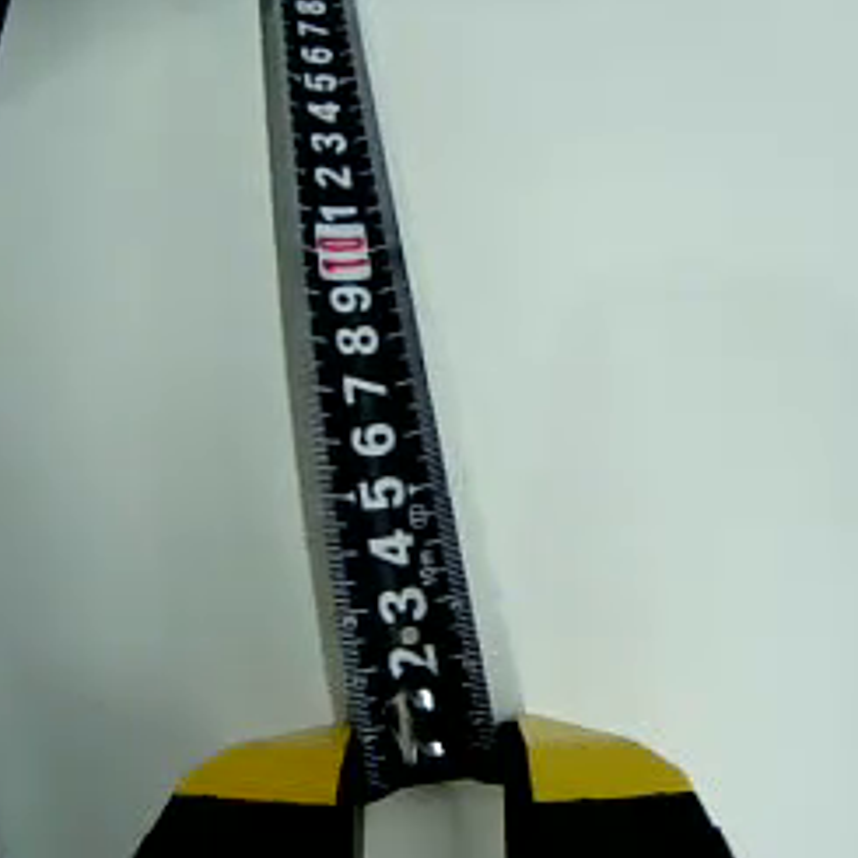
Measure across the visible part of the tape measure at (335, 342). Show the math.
Actual span ≈ 2.4 cm
Endpoints: (293, 350), (414, 328)
Apparent span = sqrt((414 - 293)^2 + (350 - 328)^2) = 123 px
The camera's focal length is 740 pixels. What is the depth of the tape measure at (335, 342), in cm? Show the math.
Depth = focal length * actual span / apparent span = 740 * 2.4 / 123 = 14.4 cm
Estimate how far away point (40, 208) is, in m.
0.172
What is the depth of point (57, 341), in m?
0.159
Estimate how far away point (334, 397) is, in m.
0.141
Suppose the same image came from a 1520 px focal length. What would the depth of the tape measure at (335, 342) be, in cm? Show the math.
Depth = focal length * actual span / apparent span = 1520 * 2.4 / 123 = 29.7 cm
